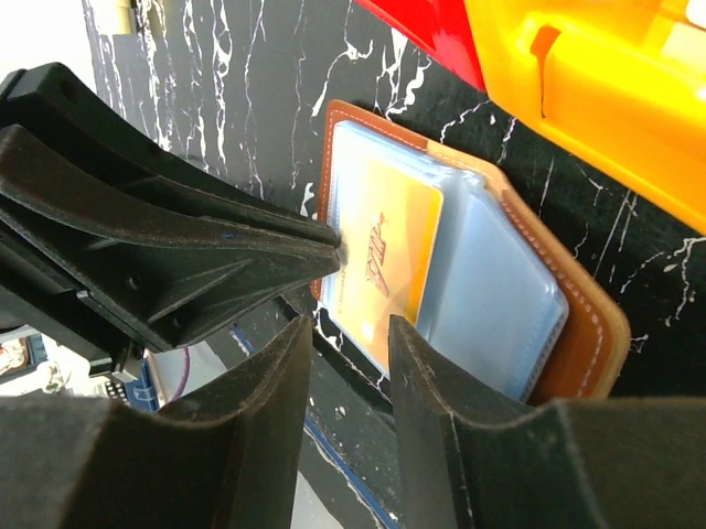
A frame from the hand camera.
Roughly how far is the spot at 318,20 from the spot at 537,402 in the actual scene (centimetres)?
Roughly 17.3 centimetres

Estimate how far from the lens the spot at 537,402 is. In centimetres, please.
Roughly 11.9 centimetres

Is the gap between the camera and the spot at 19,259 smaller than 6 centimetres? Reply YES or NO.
NO

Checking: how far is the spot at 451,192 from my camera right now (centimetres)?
Roughly 13.3 centimetres

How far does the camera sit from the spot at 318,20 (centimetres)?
Roughly 18.7 centimetres

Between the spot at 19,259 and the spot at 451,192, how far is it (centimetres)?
Roughly 13.5 centimetres

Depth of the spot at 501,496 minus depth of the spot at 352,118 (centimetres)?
Roughly -12.5 centimetres

